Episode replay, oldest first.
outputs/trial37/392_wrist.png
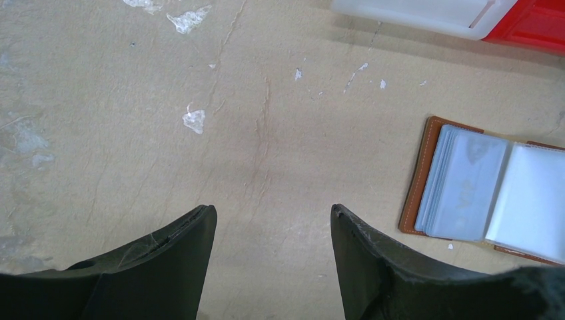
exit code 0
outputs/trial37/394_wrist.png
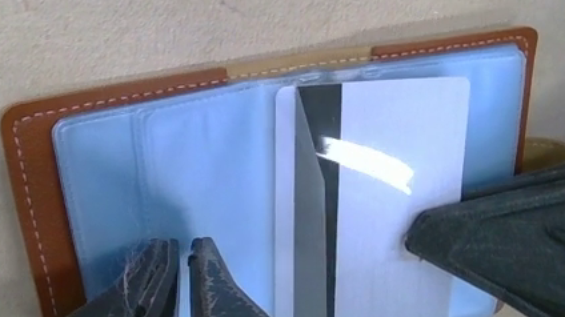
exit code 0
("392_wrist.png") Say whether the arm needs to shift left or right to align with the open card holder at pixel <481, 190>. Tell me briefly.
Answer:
Right, that's it.
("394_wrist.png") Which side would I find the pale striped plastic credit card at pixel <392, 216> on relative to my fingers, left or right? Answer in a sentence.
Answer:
I'd say right.
